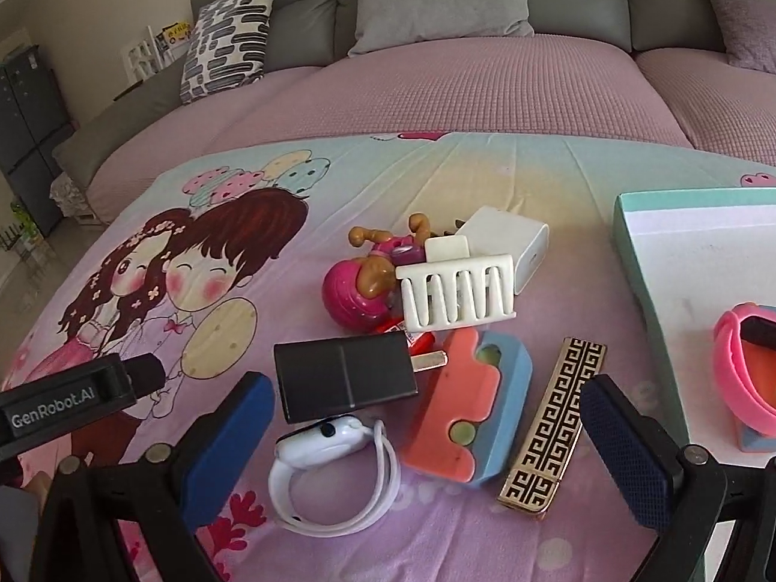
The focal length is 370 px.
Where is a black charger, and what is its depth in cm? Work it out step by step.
Pixel: (345, 372)
Endpoints: (357, 336), (366, 406)
Span in the image = √((366 - 357)² + (406 - 336)²) = 71 px
Actual span ≈ 2.6 cm
Distance from the camera = focal length × actual span / span in the image = 370 × 2.6 / 71 = 13.5 cm
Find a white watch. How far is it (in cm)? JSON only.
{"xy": [333, 474], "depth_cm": 14.4}
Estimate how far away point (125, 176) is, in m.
0.721
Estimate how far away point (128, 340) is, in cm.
22.9
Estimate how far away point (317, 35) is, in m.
0.885
